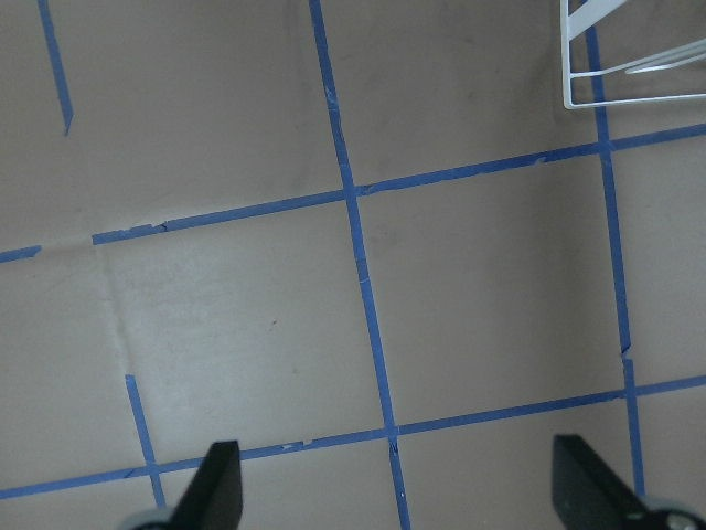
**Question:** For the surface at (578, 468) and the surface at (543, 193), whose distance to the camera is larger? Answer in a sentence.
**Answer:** The surface at (543, 193) is more distant.

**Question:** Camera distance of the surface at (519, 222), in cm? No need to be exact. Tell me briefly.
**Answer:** Around 48 centimetres.

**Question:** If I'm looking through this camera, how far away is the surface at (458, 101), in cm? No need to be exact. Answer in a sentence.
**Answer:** The surface at (458, 101) sits about 47 centimetres away.

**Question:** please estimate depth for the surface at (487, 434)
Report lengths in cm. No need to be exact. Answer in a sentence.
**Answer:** I'd say 51 centimetres.

